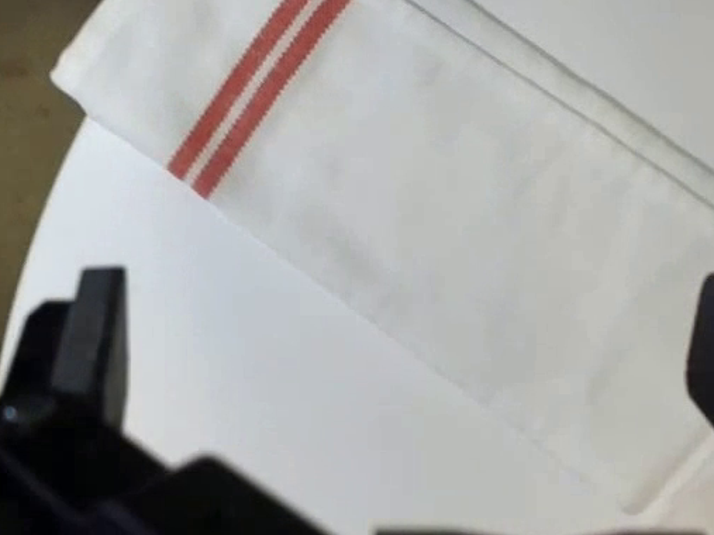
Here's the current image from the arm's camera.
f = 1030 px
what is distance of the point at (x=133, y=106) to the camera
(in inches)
17.9 inches
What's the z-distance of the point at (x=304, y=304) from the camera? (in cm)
47.4 centimeters
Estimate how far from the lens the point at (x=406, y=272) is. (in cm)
47.1 centimeters
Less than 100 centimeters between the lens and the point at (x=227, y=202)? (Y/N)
Y
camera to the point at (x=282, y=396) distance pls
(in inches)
18.9 inches
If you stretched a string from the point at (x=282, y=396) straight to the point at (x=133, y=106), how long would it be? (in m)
0.150 meters
